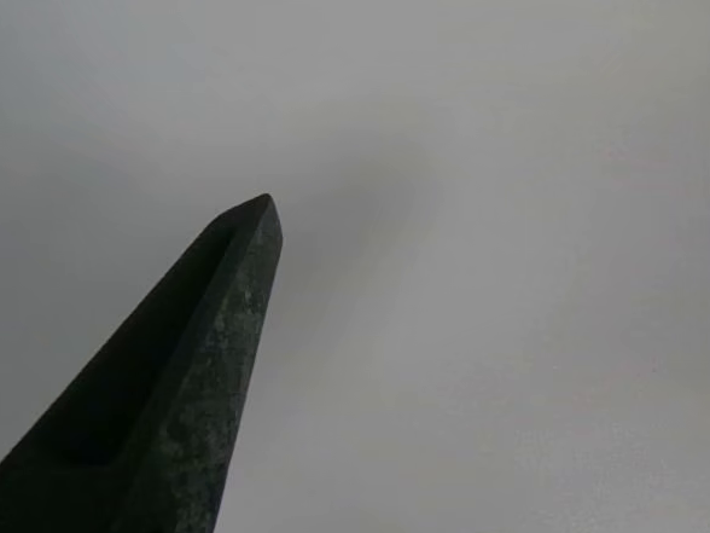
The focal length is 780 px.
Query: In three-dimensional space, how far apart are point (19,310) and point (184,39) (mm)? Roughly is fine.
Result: roughly 104 mm
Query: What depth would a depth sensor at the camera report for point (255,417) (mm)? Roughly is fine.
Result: roughly 271 mm
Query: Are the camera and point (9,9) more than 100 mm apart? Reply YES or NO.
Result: YES
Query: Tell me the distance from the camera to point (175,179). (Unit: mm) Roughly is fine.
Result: roughly 273 mm
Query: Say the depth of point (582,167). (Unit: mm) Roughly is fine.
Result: roughly 254 mm
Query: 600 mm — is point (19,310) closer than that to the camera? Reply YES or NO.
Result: YES
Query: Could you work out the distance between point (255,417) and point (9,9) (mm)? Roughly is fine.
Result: roughly 156 mm
